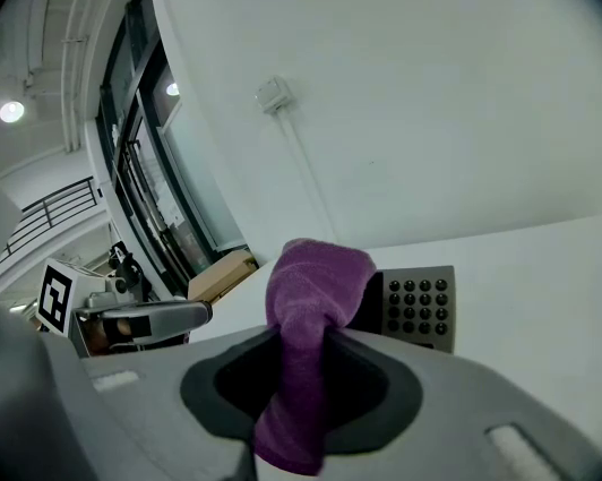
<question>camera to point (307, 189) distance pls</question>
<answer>51.1 centimeters</answer>
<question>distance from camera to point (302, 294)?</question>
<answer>10.2 centimeters</answer>
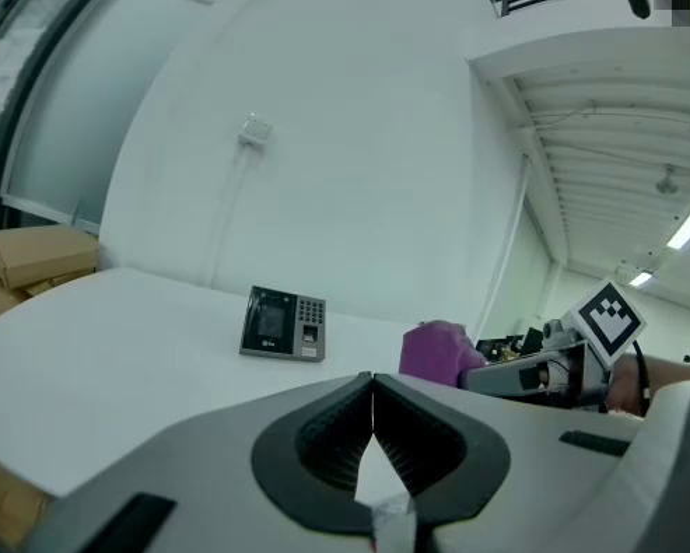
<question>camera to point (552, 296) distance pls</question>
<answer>363.0 centimeters</answer>
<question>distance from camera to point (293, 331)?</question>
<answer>39.2 centimeters</answer>
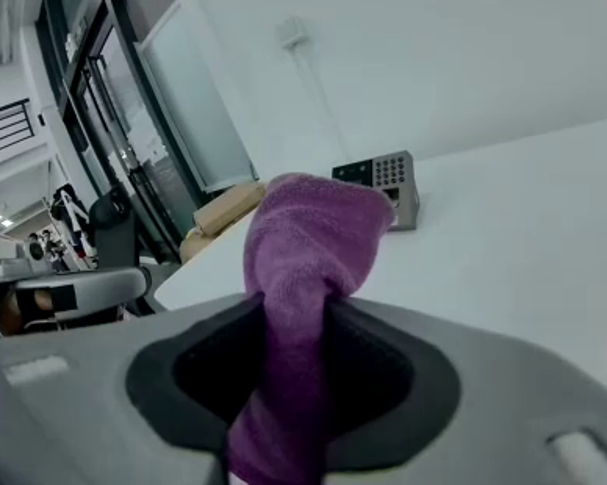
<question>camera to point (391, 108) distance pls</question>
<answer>59.8 centimeters</answer>
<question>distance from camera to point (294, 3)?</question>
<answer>48.8 centimeters</answer>
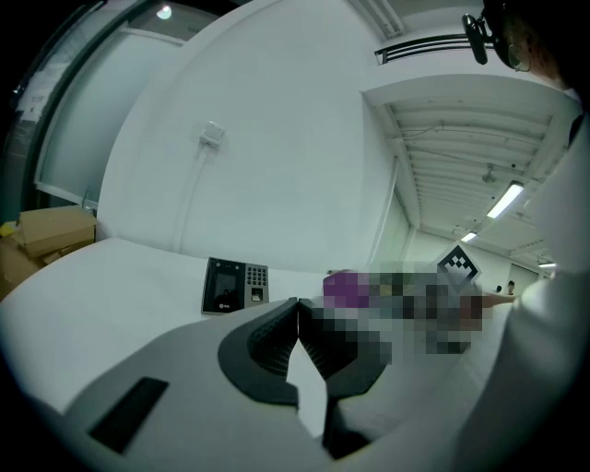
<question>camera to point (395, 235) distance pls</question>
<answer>311.3 centimeters</answer>
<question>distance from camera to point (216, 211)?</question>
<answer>55.6 centimeters</answer>
